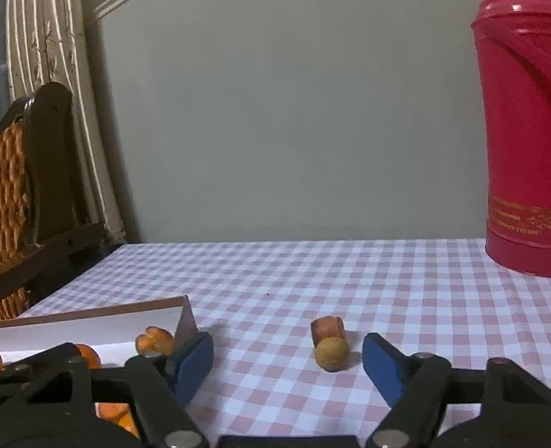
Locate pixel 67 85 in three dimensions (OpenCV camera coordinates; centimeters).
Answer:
(-45.8, -31.4, 63.8)

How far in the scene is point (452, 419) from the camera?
0.162 m

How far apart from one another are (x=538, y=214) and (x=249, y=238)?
46.5cm

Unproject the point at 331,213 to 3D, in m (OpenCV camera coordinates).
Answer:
(0.088, -0.016, 0.551)

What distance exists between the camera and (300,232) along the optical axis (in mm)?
584

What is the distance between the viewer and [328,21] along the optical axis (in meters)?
0.459

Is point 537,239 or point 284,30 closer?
point 537,239

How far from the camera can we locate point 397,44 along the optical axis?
0.431 meters

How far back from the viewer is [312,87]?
50.2 centimetres

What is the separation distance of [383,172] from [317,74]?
0.578 feet

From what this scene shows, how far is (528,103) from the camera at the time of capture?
27.0cm

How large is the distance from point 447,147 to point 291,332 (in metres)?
0.334

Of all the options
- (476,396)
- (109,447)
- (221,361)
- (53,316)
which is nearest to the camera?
(109,447)

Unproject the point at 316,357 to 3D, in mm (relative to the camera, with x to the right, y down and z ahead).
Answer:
(31, 101, 255)

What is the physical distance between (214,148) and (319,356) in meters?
0.444

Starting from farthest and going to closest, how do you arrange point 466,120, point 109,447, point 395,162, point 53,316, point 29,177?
point 29,177 → point 395,162 → point 466,120 → point 53,316 → point 109,447

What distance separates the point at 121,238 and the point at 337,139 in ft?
1.659

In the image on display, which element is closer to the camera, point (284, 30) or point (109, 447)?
point (109, 447)

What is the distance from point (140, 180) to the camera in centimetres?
70.2

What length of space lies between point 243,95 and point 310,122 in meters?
0.122

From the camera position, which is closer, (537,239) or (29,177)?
(537,239)

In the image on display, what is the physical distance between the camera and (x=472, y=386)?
3.02 inches

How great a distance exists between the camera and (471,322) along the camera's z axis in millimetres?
268
